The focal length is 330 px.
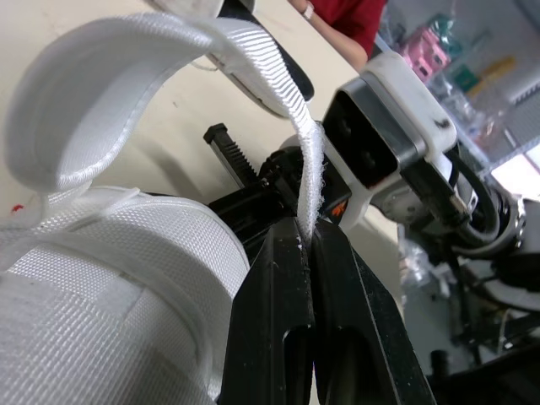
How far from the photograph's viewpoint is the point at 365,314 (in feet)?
0.197

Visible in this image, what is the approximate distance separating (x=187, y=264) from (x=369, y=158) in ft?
0.278

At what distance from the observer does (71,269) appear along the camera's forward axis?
0.300ft

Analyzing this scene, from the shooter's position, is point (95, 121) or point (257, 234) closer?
point (95, 121)

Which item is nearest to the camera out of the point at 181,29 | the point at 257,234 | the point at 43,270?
the point at 181,29

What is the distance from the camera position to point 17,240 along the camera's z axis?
0.093 m

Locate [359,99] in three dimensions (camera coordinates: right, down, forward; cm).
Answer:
(3.3, -3.9, 12.6)

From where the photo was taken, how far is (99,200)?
0.105 metres

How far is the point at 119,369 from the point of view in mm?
80

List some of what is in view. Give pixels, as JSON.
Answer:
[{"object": "white strap", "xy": [254, 46]}]

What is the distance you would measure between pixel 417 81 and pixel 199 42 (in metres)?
0.093

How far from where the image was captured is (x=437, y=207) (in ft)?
0.457

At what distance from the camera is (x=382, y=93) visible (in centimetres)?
12.6

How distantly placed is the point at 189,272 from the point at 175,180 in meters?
0.114

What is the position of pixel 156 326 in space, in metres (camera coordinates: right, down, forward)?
(-0.032, 0.035, 0.093)

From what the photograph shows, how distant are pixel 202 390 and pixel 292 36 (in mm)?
528

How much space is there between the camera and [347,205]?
178mm

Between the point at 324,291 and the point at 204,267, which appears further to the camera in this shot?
the point at 204,267
